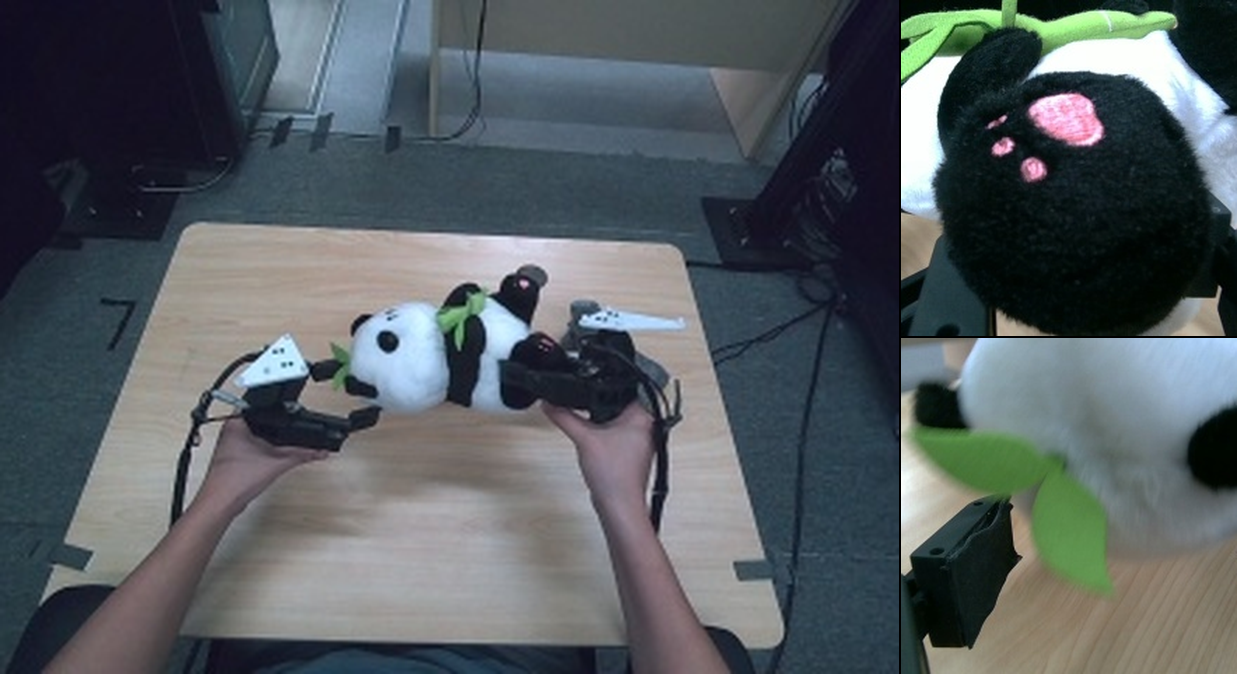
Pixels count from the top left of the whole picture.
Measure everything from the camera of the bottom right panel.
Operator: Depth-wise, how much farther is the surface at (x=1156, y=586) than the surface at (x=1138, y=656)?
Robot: About 1.4 inches.
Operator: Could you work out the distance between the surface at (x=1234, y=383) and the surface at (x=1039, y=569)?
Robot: ~6.8 inches
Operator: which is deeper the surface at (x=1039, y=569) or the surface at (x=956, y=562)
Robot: The surface at (x=1039, y=569) is farther.
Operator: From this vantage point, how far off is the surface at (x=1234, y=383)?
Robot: 2.6 inches.
